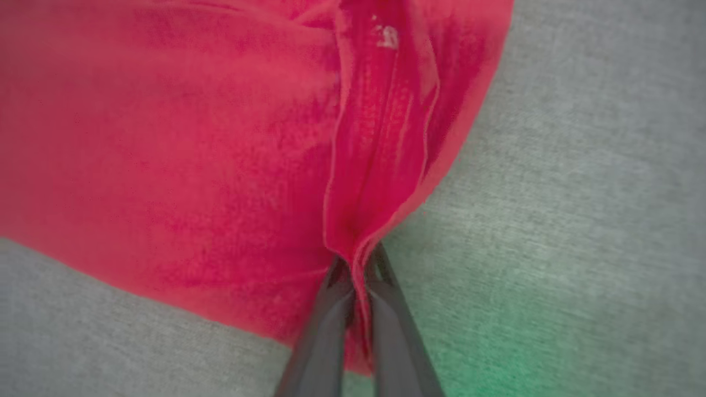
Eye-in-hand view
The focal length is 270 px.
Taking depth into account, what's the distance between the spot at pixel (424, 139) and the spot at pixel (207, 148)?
2.8 inches.

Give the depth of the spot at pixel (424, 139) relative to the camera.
3.1 inches.

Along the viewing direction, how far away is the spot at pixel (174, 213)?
3.6 inches.

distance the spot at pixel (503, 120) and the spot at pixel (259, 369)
4.6 inches.

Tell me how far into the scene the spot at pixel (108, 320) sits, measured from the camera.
3.9 inches.

